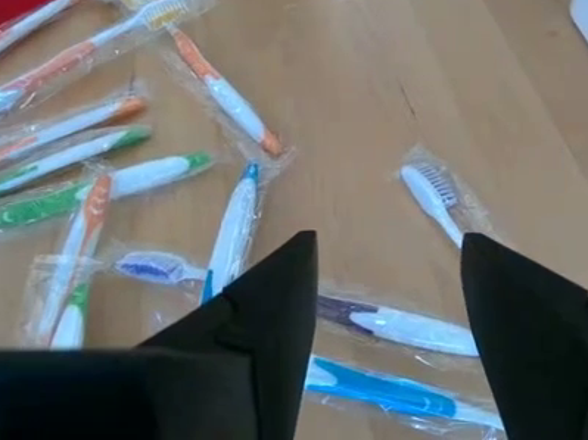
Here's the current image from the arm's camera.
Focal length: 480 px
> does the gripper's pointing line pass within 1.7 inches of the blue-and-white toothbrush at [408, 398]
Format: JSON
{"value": false}
